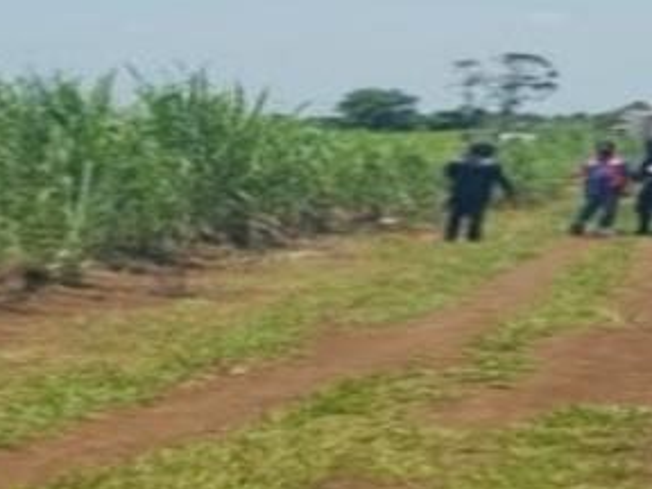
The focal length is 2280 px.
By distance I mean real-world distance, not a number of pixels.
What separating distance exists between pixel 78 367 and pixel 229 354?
2.80 ft

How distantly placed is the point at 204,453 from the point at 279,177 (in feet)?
50.6

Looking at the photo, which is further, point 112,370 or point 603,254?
point 603,254

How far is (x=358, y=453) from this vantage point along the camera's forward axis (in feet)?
25.3

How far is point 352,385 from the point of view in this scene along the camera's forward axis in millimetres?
9551

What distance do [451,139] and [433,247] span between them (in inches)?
815

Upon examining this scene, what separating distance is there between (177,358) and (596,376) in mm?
1964

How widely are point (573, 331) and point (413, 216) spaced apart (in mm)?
18269

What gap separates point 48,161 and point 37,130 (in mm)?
360

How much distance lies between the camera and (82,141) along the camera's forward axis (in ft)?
55.4

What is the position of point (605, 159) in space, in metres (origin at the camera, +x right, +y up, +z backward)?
(3.15, 0.96, -25.60)

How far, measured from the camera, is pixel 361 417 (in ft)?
28.3

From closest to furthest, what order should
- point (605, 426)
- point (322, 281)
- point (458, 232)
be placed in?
point (605, 426)
point (322, 281)
point (458, 232)

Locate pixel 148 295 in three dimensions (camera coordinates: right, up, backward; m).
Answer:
(-1.24, -0.36, -15.94)

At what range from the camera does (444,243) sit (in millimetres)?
23552

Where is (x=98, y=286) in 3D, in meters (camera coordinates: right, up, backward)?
(-1.61, -0.30, -16.27)

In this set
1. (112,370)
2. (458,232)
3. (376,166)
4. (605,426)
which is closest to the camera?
(605,426)

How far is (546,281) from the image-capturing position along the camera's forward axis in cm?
1670

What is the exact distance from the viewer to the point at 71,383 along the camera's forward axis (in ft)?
31.7

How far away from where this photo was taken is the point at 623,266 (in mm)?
18807

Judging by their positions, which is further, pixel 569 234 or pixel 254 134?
pixel 569 234

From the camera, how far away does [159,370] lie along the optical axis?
1027cm

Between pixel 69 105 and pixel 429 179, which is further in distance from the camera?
pixel 429 179
